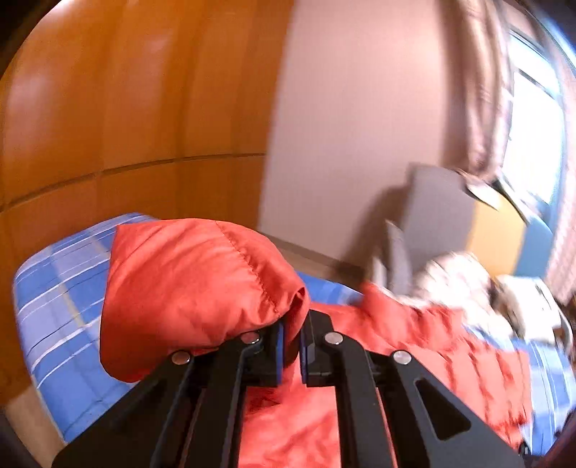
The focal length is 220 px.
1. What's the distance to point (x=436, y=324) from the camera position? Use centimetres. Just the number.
27.6
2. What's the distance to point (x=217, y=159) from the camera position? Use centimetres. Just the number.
104.7
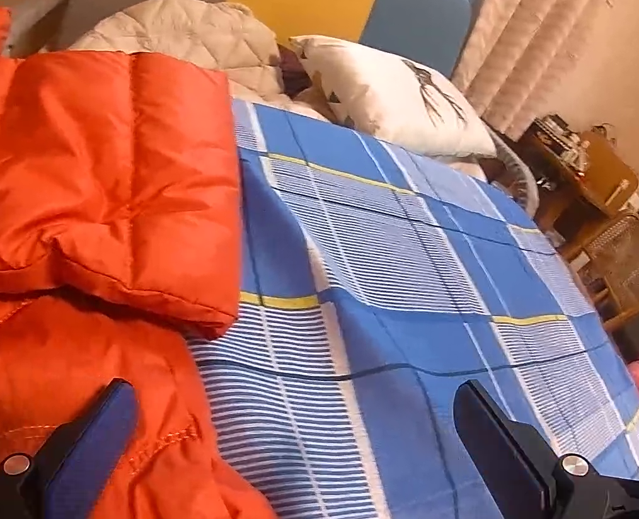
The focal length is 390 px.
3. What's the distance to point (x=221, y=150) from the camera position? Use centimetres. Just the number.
18.1
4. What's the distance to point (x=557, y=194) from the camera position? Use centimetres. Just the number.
151.0
